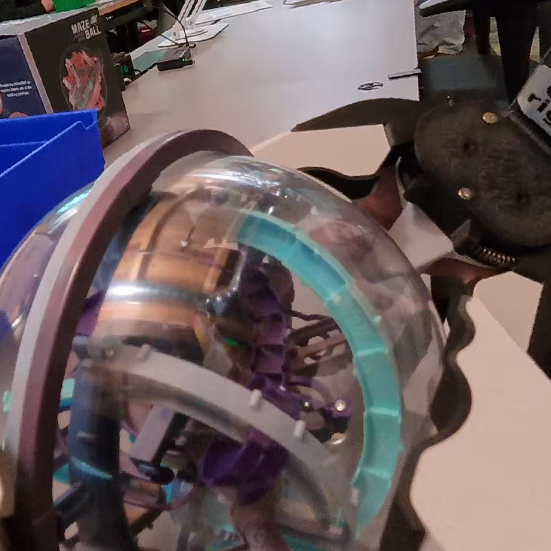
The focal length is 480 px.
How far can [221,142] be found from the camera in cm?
16.1

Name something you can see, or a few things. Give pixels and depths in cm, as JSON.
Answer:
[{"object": "grey table", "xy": [289, 65], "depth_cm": 96.9}, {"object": "maze ball", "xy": [213, 371], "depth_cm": 10.8}]

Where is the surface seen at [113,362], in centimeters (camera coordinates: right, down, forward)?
(-3.7, 2.0, 10.3)

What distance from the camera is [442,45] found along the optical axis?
2.97 m

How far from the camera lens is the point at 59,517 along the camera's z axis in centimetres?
9.4

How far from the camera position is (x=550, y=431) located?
8.8 cm

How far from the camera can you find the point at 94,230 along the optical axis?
4.03 inches

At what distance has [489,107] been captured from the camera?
0.23 m

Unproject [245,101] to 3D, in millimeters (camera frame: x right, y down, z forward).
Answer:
(-59, -270, 803)

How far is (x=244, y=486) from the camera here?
11.1 cm

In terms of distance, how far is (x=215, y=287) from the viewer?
0.389 feet
